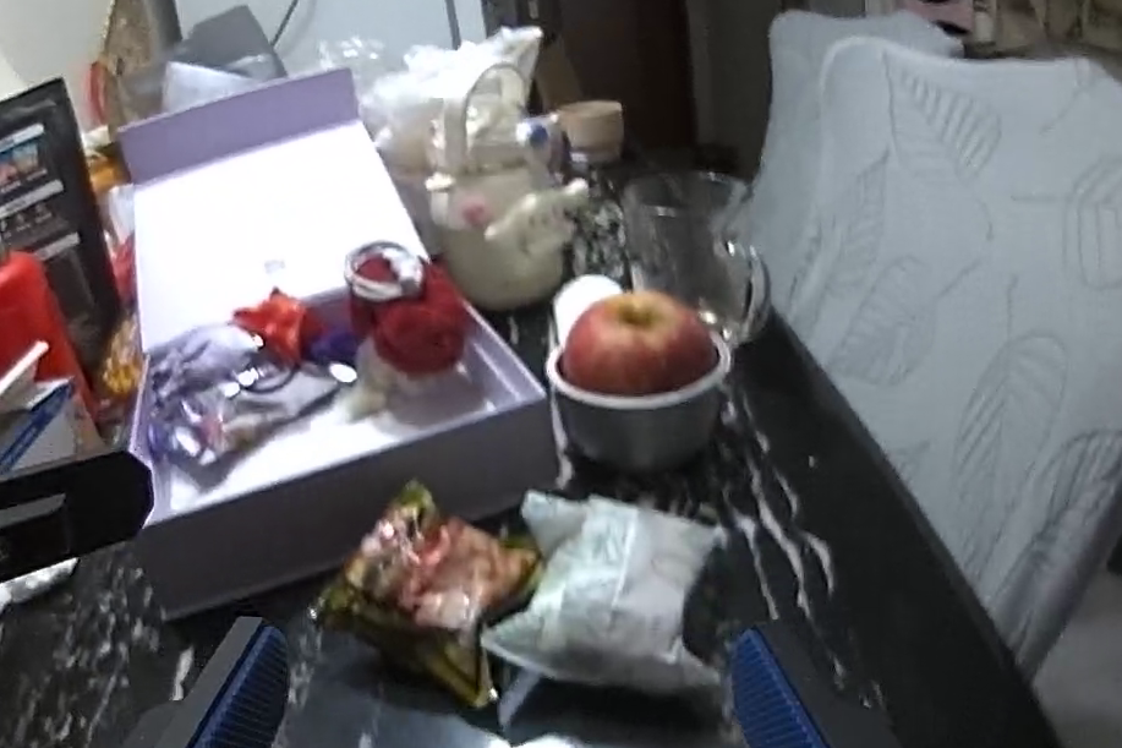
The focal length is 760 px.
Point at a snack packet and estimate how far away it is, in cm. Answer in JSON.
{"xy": [436, 588], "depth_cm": 29.0}
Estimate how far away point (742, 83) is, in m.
3.255
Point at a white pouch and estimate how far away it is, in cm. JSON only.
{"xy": [613, 600], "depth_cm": 26.2}
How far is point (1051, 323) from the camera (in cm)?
36.2
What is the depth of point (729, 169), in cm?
344.7
